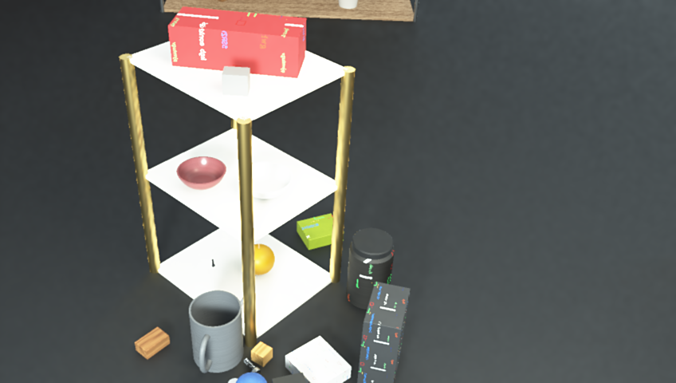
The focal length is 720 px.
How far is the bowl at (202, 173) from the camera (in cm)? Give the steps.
Actual size ≈ 8.5 cm
Opposite edges: (176, 173), (225, 173)
Size in the image = 225 - 176 = 49 px
Distance = focal length · actual size / size in the image = 720 · 8.5 / 49 = 124.9 cm
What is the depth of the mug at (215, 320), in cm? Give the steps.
Actual size ≈ 13.8 cm
Opposite edges: (214, 290), (217, 372)
Size in the image = √((217 - 214)² + (372 - 290)²) = 82 px
Distance = focal length · actual size / size in the image = 720 · 13.8 / 82 = 121.2 cm
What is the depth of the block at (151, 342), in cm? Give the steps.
Actual size ≈ 5.3 cm
Opposite edges: (139, 352), (165, 333)
Size in the image = √((165 - 139)² + (352 - 333)²) = 32 px
Distance = focal length · actual size / size in the image = 720 · 5.3 / 32 = 119.2 cm
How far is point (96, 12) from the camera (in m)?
2.434
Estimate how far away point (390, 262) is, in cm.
131.4
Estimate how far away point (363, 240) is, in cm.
131.5
